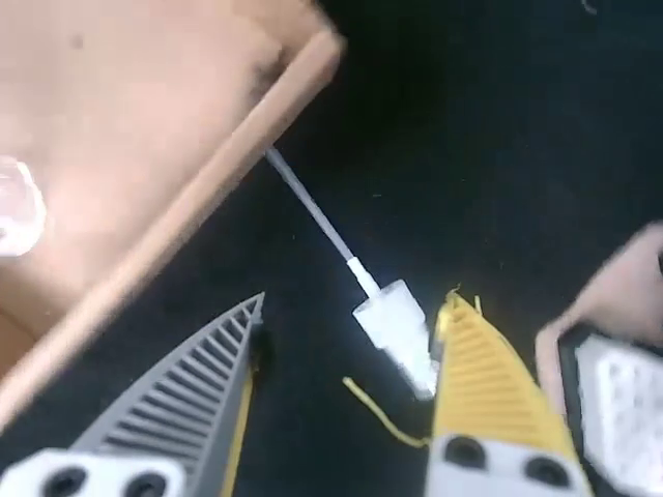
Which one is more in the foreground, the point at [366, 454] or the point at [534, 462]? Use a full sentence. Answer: Out of the point at [366, 454] and the point at [534, 462], closest to the camera is the point at [534, 462].
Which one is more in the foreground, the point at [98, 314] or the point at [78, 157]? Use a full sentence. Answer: Out of the point at [98, 314] and the point at [78, 157], closest to the camera is the point at [98, 314].
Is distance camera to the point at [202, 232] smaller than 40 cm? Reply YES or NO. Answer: YES
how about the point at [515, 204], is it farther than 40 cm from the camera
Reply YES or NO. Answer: NO
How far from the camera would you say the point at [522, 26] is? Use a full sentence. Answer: Relative to the camera, the point at [522, 26] sits at a depth of 18.9 cm.
